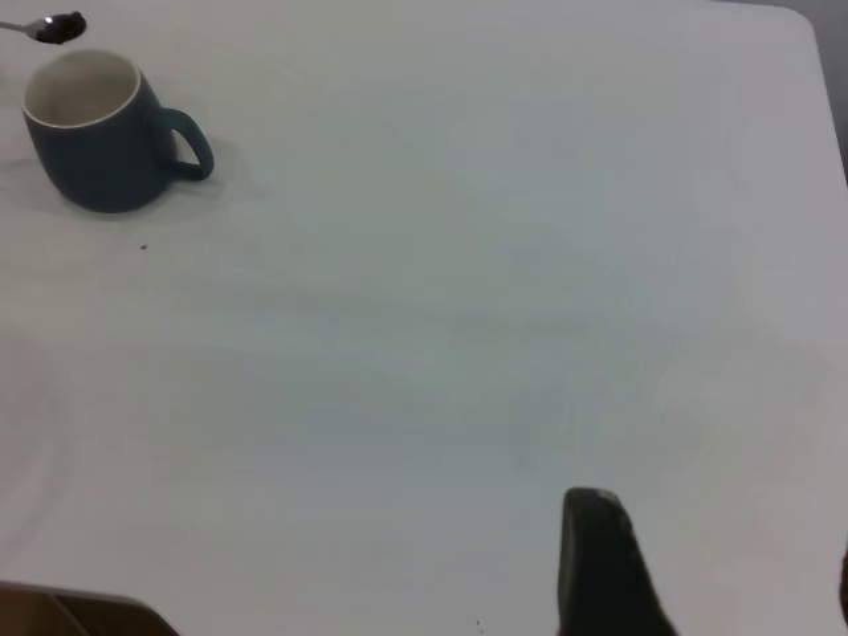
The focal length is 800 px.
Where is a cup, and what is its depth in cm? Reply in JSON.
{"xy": [100, 131], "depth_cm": 54.0}
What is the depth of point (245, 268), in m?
0.58
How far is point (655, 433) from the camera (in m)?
0.51
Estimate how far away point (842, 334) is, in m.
0.54
